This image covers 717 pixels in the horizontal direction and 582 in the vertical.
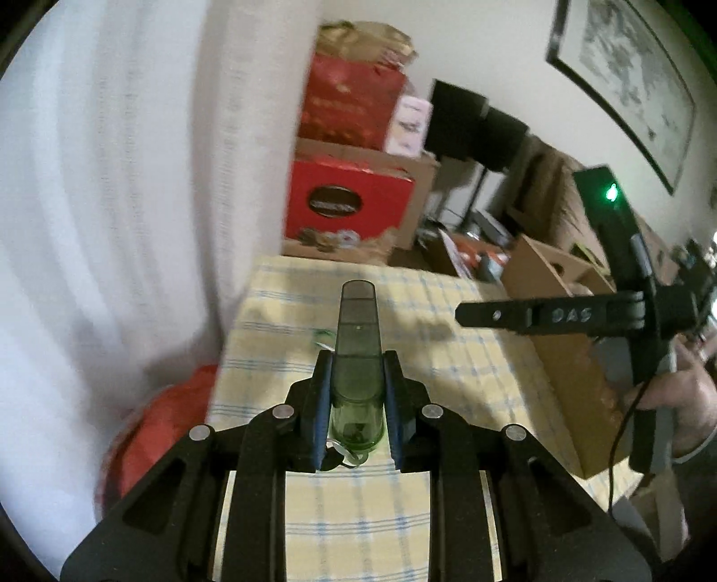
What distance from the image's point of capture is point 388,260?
73.0cm

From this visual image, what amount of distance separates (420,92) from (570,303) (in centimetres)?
99.5

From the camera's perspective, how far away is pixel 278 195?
41.8 cm

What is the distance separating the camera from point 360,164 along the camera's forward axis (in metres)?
0.555

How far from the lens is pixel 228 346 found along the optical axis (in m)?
0.243

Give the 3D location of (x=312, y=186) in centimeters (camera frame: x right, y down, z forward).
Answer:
(-8.8, -20.9, 53.3)

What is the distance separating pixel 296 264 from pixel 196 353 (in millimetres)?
206

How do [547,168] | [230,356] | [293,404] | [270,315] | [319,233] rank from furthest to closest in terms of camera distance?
1. [547,168]
2. [319,233]
3. [270,315]
4. [230,356]
5. [293,404]

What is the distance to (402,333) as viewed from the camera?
0.297 meters

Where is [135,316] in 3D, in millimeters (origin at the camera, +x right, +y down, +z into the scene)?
(-255, 32, 245)

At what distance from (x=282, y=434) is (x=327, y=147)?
613mm

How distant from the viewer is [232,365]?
0.742ft

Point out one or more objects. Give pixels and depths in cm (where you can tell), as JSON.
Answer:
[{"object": "white curtain", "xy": [112, 202]}, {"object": "long green translucent compartment case", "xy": [357, 345], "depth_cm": 12.3}, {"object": "red bag", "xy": [166, 425], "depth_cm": 24.8}, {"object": "yellow checked tablecloth", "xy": [448, 358], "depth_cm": 28.2}]

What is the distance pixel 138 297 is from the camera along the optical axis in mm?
237

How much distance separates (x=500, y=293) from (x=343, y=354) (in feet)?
1.224

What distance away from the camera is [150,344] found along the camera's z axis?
0.282m

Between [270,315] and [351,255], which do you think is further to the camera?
[351,255]

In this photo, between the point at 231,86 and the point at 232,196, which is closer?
the point at 231,86
